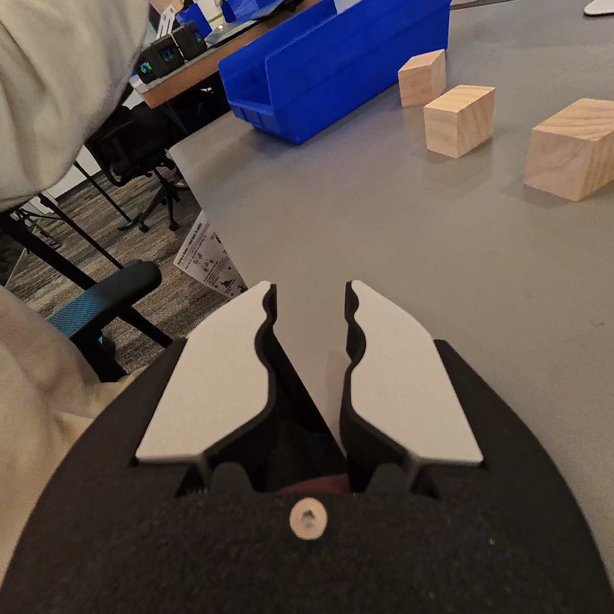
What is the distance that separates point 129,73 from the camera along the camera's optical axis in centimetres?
34.5

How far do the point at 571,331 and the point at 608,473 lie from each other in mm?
62

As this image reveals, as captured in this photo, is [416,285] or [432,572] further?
[416,285]

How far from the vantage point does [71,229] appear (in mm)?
3274

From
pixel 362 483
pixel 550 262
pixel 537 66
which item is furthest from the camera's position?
pixel 537 66

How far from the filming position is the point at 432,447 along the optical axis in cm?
6.3

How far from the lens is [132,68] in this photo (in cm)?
34.4

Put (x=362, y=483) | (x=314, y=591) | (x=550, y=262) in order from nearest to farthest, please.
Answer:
1. (x=314, y=591)
2. (x=362, y=483)
3. (x=550, y=262)

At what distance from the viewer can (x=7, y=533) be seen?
0.18 meters

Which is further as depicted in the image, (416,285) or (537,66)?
(537,66)

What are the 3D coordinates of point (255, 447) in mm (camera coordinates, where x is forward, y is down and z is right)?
(71, 32, -12)

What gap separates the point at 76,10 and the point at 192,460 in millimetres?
425

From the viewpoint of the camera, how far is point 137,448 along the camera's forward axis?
64 millimetres

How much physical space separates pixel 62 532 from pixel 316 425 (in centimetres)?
27.2

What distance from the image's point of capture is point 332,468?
0.27m

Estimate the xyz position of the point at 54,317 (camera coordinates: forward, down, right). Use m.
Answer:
(0.446, 0.016, -0.360)

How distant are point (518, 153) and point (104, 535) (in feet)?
1.05

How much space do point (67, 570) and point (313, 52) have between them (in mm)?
457

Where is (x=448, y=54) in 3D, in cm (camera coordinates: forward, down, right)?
(42.7, -35.7, 20.2)

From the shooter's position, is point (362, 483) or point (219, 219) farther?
point (219, 219)

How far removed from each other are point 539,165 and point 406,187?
9.6 cm

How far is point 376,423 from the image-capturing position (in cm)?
6.8

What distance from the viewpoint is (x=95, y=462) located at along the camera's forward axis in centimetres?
6.1
